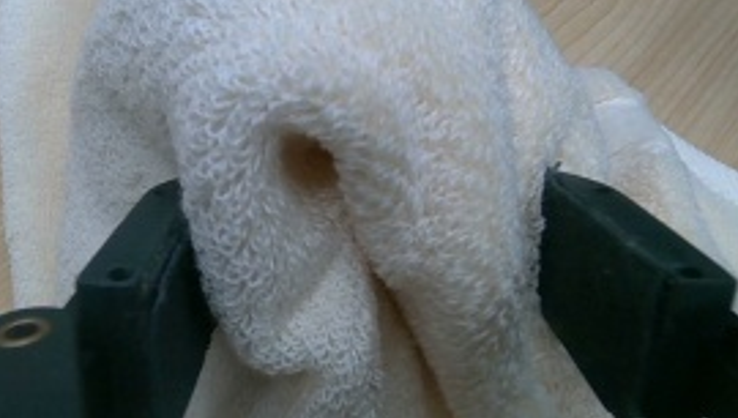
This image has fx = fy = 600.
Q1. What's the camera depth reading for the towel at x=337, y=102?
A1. 72 millimetres.

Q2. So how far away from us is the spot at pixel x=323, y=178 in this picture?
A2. 82 millimetres.

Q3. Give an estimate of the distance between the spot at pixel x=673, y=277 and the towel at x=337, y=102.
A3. 44 millimetres.

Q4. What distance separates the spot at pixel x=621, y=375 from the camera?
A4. 81 millimetres.

